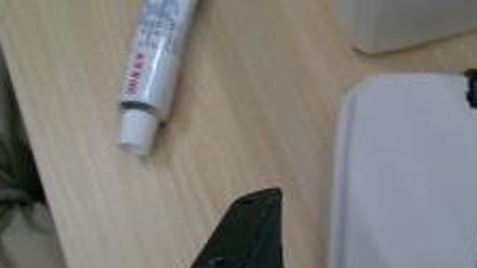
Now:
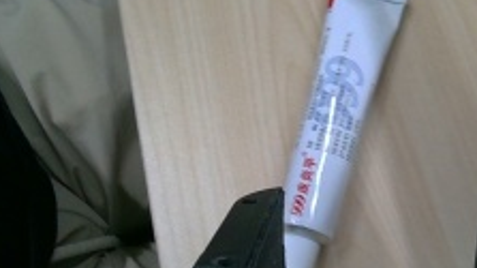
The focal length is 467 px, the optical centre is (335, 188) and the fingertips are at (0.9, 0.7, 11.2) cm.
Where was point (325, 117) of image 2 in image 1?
[151, 23]
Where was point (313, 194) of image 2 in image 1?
[146, 79]
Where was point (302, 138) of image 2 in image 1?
[135, 39]
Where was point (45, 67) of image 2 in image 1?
out of view
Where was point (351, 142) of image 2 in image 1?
[175, 40]
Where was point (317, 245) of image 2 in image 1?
[156, 119]
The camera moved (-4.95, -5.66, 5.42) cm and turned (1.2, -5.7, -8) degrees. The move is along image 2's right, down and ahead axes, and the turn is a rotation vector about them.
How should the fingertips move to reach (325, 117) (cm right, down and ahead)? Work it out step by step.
In image 1: (151, 23)
Lens distortion: small
Without the rotation = (151, 23) rotated by (-1.2, 5.7, 8) degrees = (227, 19)
Parallax in x = 227 - 325 = -98 px
Pixels from centre = 227 - 335 = -108 px
Depth = (focal length · move right - pixels from centre · move ahead) / parallax = (467 · (-4.95) - (-108) · 5.42) / (-98) = (-2311.65 - (-585.36)) / (-98) = -1726.29 / (-98) = 17.6 cm
Right of the camera = (x - centre x) · depth / focal length = (325 - 335) · 17.6 / 467 = -0.4 cm
Down from the camera = (y - centre y) · depth / focal length = (117 - 188) · 17.6 / 467 = -2.7 cm
From the fingertips = (right, down, depth) - fingertips = (-0.4, -2.7, 17.6) - (0.9, 0.7, 11.2) = (-1.3, -3.4, 6.4) cm
Between the fingers? no
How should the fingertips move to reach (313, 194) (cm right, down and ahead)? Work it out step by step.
In image 1: (146, 79)
Lens distortion: small
Without the rotation = (146, 79) rotated by (-1.2, 5.7, 8) degrees = (214, 72)
Parallax in y = 72 - 194 = -122 px
Pixels from centre = 72 - 188 = -116 px
Depth = (focal length · move down - pixels from centre · move ahead) / parallax = (467 · (-5.66) - (-116) · 5.42) / (-122) = (-2643.22 - (-628.72)) / (-122) = -2014.5 / (-122) = 16.5 cm
Right of the camera = (x - centre x) · depth / focal length = (313 - 335) · 16.5 / 467 = -0.8 cm
Down from the camera = (y - centre y) · depth / focal length = (194 - 188) · 16.5 / 467 = 0.2 cm
From the fingertips = (right, down, depth) - fingertips = (-0.8, 0.2, 16.5) - (0.9, 0.7, 11.2) = (-1.7, -0.5, 5.3) cm
Between the fingers? no
